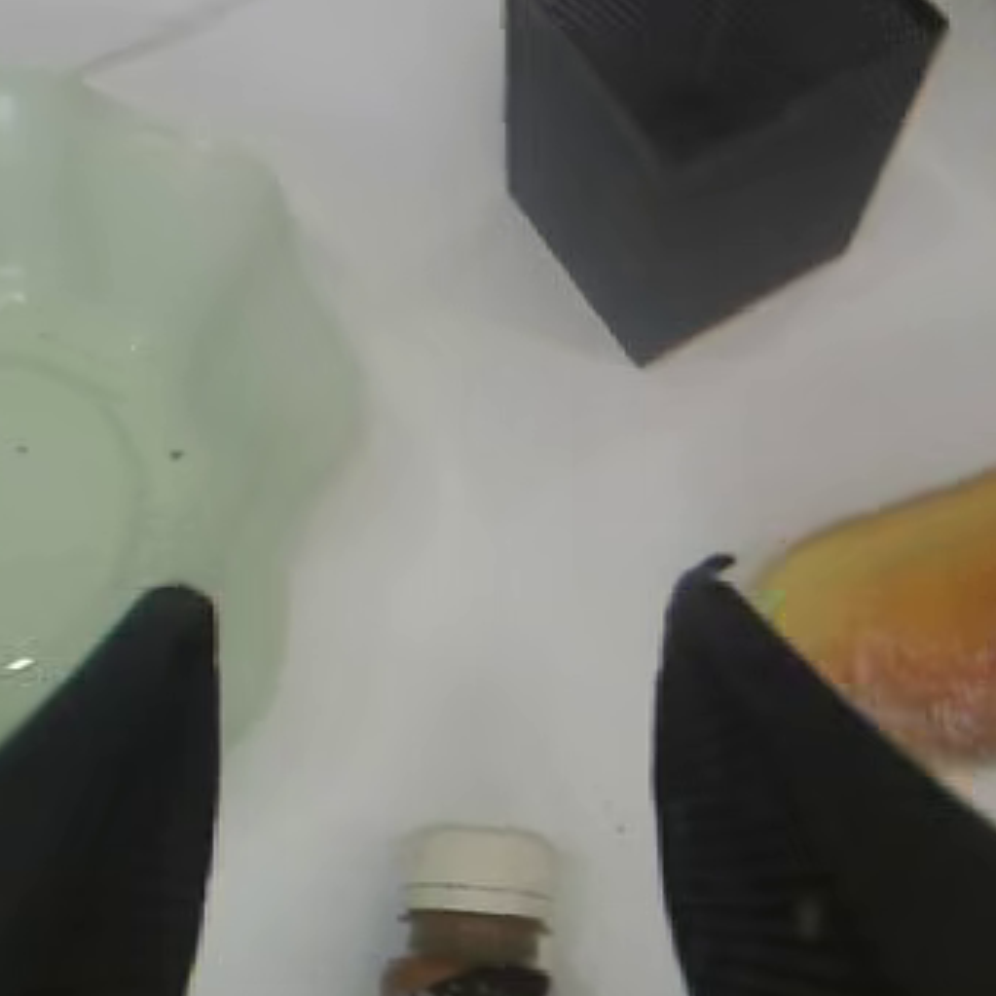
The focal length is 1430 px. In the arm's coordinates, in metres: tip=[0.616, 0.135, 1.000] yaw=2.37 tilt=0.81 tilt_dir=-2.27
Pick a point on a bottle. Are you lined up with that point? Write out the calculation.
Bottle: at (465, 991)
Going straight down, the gripper lands at: (489, 869)
Offset right in the picture ≈ -0.005 m
Offset up in the picture ≈ -0.023 m
Picture right, in the arm's axes = (cos(yaw), sin(yaw)) = (cos(2.37), sin(2.37)) = (-0.717, 0.697)
Picture up, in the arm's axes = (-sin(yaw), cos(yaw)) = (-0.697, -0.717)
Move = offset right * picture right + offset up * picture up = -0.005 * (-0.717, 0.697) + (-0.023) * (-0.697, -0.717) = (0.020, 0.013) m
New position = tip + move = (0.616, 0.135) + (0.020, 0.013) = (0.636, 0.148) m
Length of the move = sqrt(0.020^2 + 0.013^2) = 0.024 m
Lined up (within 0.02 m)? 0.024 >= 0.02, so no
